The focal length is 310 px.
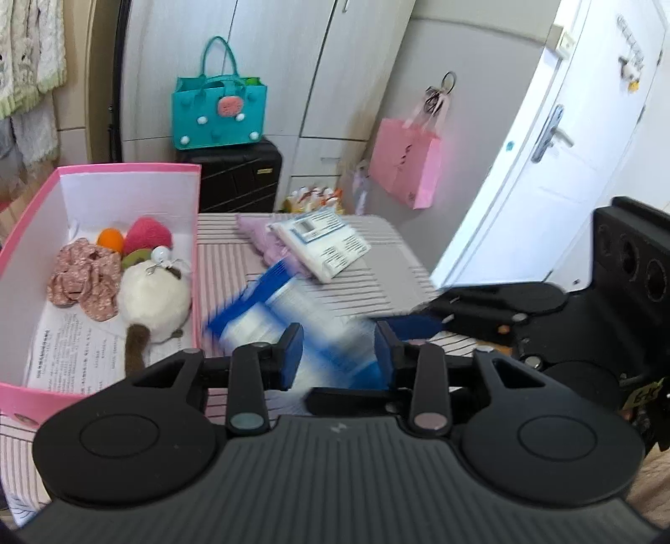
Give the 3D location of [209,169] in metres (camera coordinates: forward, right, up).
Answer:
(0.880, -0.392, 0.273)

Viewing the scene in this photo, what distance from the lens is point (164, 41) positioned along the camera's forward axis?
696 millimetres

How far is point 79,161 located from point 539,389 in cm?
140.6

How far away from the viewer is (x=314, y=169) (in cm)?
135.9

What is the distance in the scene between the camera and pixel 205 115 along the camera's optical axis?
2.616 ft

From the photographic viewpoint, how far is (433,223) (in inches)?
42.32

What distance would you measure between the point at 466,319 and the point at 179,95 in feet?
2.926

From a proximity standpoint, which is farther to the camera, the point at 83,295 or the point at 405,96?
the point at 405,96

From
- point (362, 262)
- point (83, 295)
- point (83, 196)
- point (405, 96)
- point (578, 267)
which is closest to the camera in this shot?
point (83, 295)

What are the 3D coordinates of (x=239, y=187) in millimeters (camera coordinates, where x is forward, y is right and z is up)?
(976, -321, 232)

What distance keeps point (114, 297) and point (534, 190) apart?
1.216 meters

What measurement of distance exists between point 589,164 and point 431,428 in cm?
144.4

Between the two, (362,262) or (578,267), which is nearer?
(362,262)

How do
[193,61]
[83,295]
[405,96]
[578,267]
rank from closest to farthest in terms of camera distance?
[83,295] → [193,61] → [405,96] → [578,267]

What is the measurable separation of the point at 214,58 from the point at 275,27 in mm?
235

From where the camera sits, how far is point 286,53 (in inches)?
36.59

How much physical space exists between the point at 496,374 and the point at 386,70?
1.365 meters

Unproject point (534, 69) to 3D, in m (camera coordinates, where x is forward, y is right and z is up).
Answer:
(0.629, 0.555, 0.533)

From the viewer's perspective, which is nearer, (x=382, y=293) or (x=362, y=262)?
(x=382, y=293)

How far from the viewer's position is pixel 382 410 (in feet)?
0.389

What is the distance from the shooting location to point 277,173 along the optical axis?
1023mm

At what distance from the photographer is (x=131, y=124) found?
827 mm

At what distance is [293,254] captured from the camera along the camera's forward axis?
15.28 inches
